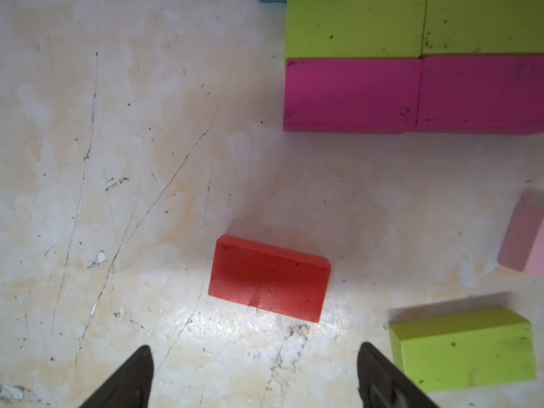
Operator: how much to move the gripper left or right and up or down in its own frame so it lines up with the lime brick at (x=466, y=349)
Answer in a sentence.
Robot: The gripper should go 10.6cm right and 2.1cm down.
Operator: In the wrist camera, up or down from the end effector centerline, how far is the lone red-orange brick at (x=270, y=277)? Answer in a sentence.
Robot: Moving 0.5cm up aligns it.
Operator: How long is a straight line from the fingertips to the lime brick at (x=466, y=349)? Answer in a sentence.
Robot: I estimate 11.0cm.
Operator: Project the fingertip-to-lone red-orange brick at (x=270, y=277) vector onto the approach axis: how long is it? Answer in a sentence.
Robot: It's 4.2cm.
